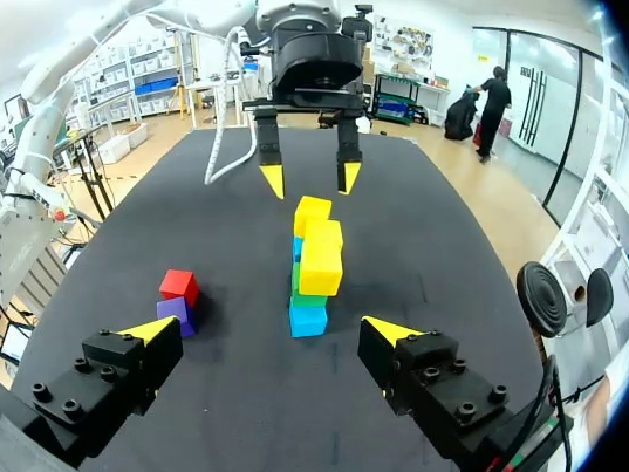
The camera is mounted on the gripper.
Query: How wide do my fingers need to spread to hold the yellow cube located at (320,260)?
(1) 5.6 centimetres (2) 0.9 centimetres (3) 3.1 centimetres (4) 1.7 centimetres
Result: (3) 3.1 centimetres
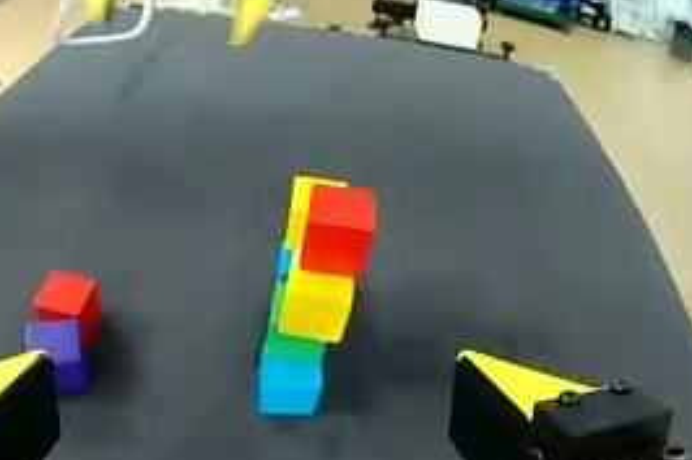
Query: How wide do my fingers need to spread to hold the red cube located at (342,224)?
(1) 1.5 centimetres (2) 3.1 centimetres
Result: (2) 3.1 centimetres
